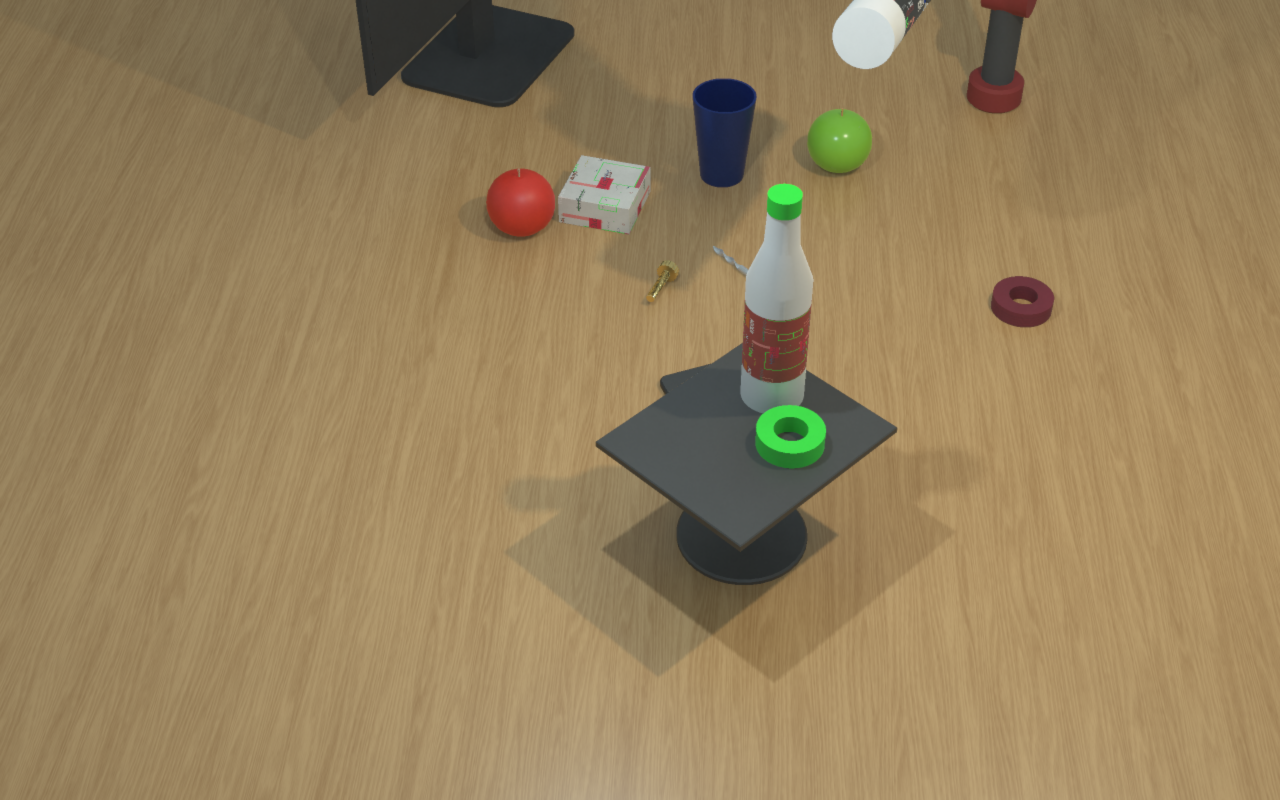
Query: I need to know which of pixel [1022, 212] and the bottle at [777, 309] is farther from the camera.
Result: pixel [1022, 212]
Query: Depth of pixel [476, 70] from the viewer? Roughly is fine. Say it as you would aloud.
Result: two hundred twenty-eight centimetres
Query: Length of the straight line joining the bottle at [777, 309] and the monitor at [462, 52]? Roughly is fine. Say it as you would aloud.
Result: ninety-five centimetres
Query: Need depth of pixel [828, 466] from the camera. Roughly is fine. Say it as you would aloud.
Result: one hundred fifty-five centimetres
